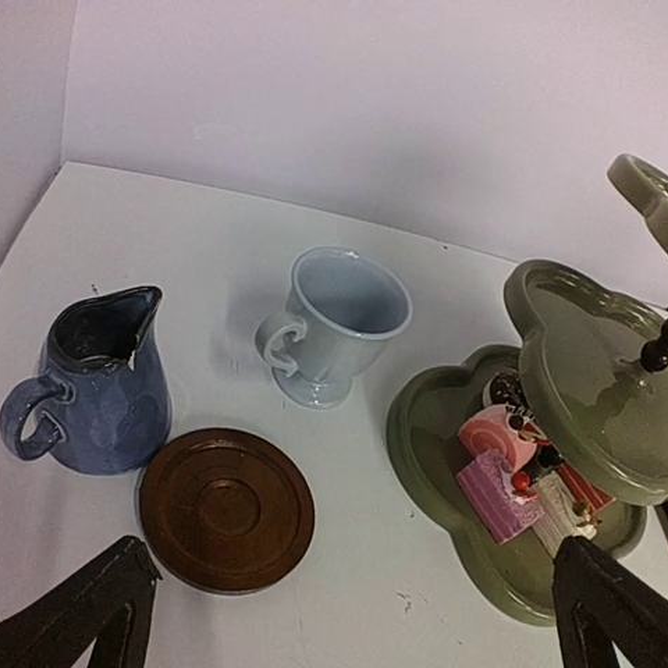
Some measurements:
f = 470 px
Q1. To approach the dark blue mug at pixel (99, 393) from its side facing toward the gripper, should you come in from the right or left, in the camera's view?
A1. right

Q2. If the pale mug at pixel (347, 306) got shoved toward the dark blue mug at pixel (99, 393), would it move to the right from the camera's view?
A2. no

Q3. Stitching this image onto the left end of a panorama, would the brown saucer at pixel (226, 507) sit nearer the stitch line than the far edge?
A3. no

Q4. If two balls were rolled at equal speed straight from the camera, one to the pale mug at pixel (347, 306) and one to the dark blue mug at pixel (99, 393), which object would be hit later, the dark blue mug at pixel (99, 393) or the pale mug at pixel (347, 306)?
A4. the pale mug

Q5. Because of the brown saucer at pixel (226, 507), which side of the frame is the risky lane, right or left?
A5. left

